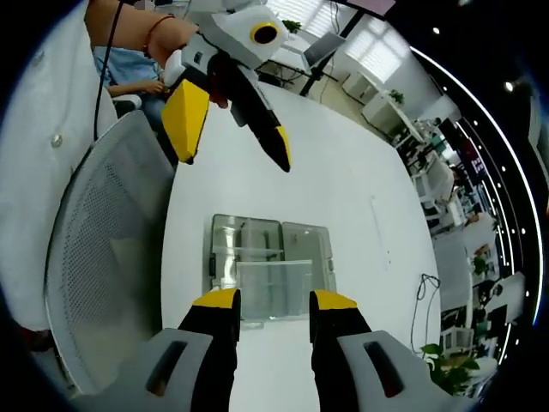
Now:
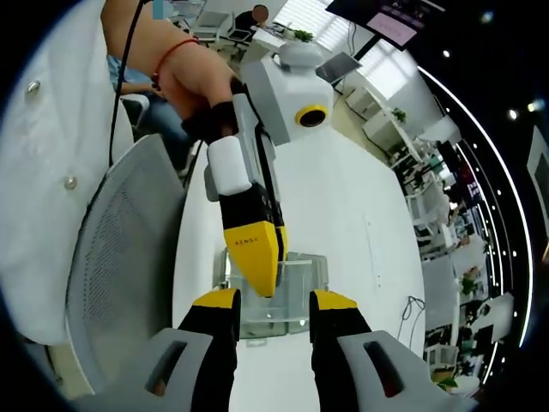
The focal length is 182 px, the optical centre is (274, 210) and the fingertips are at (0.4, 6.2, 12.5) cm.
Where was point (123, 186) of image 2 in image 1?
[107, 158]
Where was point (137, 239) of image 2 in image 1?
[123, 216]
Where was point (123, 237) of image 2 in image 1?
[108, 212]
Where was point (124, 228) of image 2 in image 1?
[109, 203]
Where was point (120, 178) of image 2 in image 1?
[104, 150]
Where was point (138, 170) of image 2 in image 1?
[122, 144]
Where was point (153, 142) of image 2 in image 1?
[137, 118]
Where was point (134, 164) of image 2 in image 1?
[118, 137]
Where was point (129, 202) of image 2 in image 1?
[113, 177]
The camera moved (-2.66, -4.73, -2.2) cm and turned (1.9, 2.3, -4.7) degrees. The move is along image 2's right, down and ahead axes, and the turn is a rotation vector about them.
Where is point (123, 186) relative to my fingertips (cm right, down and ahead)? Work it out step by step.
In image 1: (107, 158)
Lens distortion: too large to triangulate
Estimated depth ≈ 16.7 cm
Right of the camera ≈ -19.0 cm
Down from the camera ≈ -2.9 cm
From the fingertips = (right, down, depth) - fingertips = (-19.0, -2.9, 16.7) - (0.4, 6.2, 12.5) = (-19.4, -9.1, 4.2) cm
Is that point where the fingertips would close? no
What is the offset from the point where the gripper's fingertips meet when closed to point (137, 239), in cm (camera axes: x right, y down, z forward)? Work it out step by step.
In image 1: (123, 216)
Lens distortion: too large to triangulate
Estimated depth ≈ 21.1 cm
Right of the camera ≈ -20.4 cm
Down from the camera ≈ 4.4 cm
From the fingertips = (right, down, depth) - fingertips = (-20.4, 4.4, 21.1) - (0.4, 6.2, 12.5) = (-20.8, -1.8, 8.6) cm
Is that point where the fingertips would close? no
